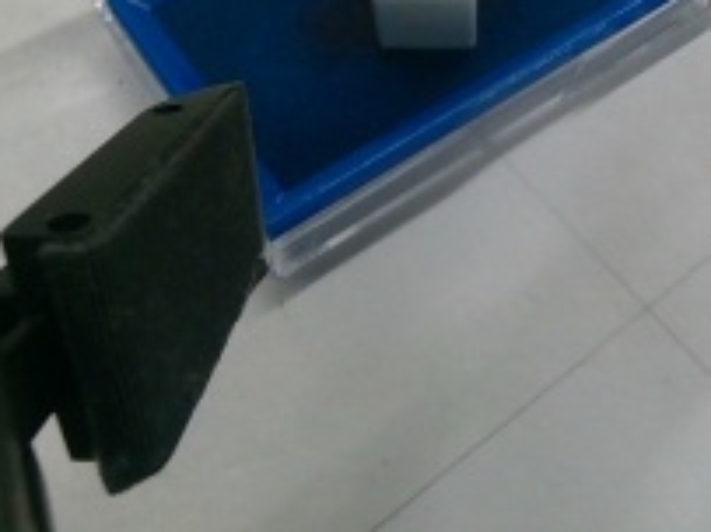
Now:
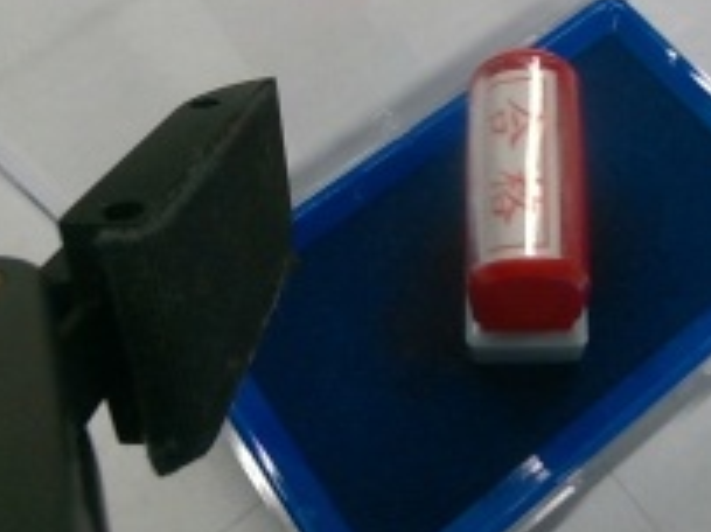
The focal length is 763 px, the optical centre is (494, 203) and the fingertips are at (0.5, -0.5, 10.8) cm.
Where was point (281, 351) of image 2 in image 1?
[211, 29]
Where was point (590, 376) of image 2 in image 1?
[480, 58]
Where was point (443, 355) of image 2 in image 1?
[353, 44]
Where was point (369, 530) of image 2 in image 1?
[276, 158]
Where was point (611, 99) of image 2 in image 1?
out of view
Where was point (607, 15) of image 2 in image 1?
out of view
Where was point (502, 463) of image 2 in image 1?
[396, 117]
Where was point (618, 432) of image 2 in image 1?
[503, 99]
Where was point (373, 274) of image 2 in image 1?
out of view
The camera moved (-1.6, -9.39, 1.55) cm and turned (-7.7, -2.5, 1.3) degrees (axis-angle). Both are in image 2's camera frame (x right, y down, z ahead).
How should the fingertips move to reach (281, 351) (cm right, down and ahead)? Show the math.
Same point in image 1: (211, 29)
Lens distortion: small
Corrected for the turn = (211, 29) rotated by (7.7, 2.5, -1.3) degrees = (233, -73)
Disparity in y = -73 - 351 = -424 px
Pixels from centre = -73 - 203 = -276 px
Depth = (focal length * move down - pixels from centre * move ahead) / disparity = (763 * (-9.39) - (-276) * 1.55) / (-424) = (-7164.57 - (-427.8)) / (-424) = -6736.77 / (-424) = 15.9 cm
Right of the camera = (x - centre x) * depth / focal length = (281 - 494) * 15.9 / 763 = -4.4 cm
Down from the camera = (y - centre y) * depth / focal length = (351 - 203) * 15.9 / 763 = 3.1 cm
From the fingertips = (right, down, depth) - fingertips = (-4.4, 3.1, 15.9) - (0.5, -0.5, 10.8) = (-4.9, 3.6, 5.1) cm
Would closing now pinch that exact spot? no
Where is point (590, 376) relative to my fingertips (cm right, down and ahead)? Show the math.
Same point in image 1: (480, 58)
Lens distortion: small
Corrected for the turn = (480, 58) rotated by (7.7, 2.5, -1.3) degrees = (509, -52)
Disparity in y = -52 - 376 = -428 px
Pixels from centre = -52 - 203 = -255 px
Depth = (focal length * move down - pixels from centre * move ahead) / disparity = (763 * (-9.39) - (-255) * 1.55) / (-428) = (-7164.57 - (-395.25)) / (-428) = -6769.32 / (-428) = 15.8 cm
Right of the camera = (x - centre x) * depth / focal length = (590 - 494) * 15.8 / 763 = 2.0 cm
Down from the camera = (y - centre y) * depth / focal length = (376 - 203) * 15.8 / 763 = 3.6 cm
From the fingertips = (right, down, depth) - fingertips = (2.0, 3.6, 15.8) - (0.5, -0.5, 10.8) = (1.5, 4.1, 5.0) cm
Would closing now pinch that exact spot? no
